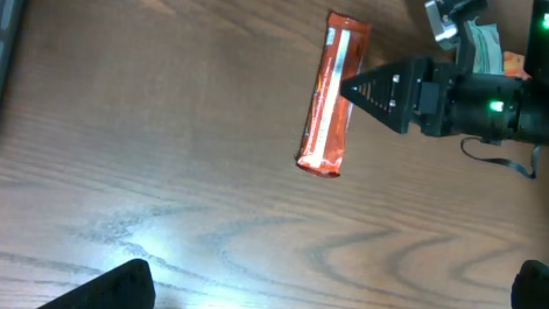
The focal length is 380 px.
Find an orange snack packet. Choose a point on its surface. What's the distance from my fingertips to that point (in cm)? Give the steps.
Where the fingertips would meet: pixel (326, 281), depth ≈ 9.5 cm
Orange snack packet: pixel (346, 41), depth ≈ 42.7 cm
Ahead = object depth − fingertip depth = 42.7 − 9.5 = 33.2 cm
Right of the fingertips ≈ 2.0 cm
Down from the fingertips ≈ -15.4 cm
Total distance = √(ahead² + right² + down²) = √(33.2² + 2.0² + (-15.4)²) = 36.7 cm
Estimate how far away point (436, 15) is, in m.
0.34
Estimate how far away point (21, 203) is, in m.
0.33
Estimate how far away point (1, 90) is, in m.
0.33
